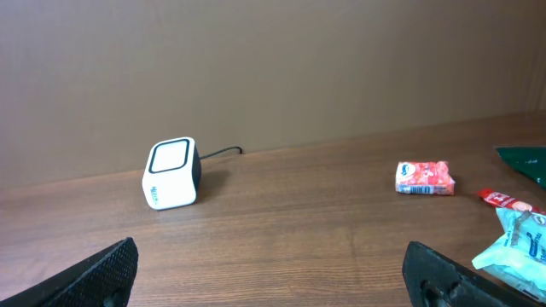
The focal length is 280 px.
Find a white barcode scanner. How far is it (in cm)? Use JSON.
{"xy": [171, 177], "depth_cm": 47.0}
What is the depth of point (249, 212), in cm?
43.9
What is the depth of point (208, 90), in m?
0.59
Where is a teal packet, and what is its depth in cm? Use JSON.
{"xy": [524, 158], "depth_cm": 40.9}
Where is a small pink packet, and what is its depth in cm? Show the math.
Pixel: (423, 178)
Opposite edges: (424, 162), (424, 194)
Size in pixels = 194 - 162 = 32 px
Actual size ~ 4.8 cm
Depth = focal length * actual size / size in pixels = 280 * 4.8 / 32 = 42.0 cm
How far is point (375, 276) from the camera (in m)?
0.29
